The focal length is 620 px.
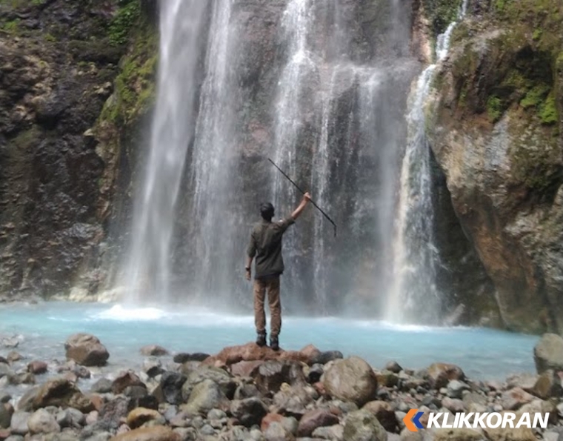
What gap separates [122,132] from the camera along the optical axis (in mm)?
16688

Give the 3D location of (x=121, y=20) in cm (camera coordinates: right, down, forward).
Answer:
(-476, -596, 1841)

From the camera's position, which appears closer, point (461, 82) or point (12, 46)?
point (461, 82)

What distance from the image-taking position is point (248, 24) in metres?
16.8

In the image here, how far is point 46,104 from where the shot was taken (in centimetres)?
1680

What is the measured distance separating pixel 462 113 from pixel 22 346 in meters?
8.83

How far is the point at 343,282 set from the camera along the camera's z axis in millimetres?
13812

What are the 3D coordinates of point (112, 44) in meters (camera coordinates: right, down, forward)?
(-4.96, -5.17, 18.11)

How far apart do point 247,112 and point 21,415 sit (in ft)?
37.6

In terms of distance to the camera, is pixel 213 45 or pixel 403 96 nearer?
pixel 403 96

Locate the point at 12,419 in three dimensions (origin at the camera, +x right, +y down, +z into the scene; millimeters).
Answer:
(-2286, 1690, 5258)

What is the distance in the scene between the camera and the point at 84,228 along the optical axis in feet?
53.8

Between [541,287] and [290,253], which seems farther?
[290,253]

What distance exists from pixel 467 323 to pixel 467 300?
0.47 metres

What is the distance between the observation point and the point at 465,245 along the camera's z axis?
1255 centimetres

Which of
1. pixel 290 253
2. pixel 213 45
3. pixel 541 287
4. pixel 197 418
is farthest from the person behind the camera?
pixel 213 45

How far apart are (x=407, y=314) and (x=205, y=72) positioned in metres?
8.72

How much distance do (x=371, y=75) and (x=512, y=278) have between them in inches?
248

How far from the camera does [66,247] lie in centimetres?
1614

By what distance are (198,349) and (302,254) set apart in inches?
226

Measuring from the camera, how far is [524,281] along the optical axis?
1109cm

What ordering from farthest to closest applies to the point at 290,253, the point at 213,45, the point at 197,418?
the point at 213,45, the point at 290,253, the point at 197,418

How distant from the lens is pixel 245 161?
49.8ft
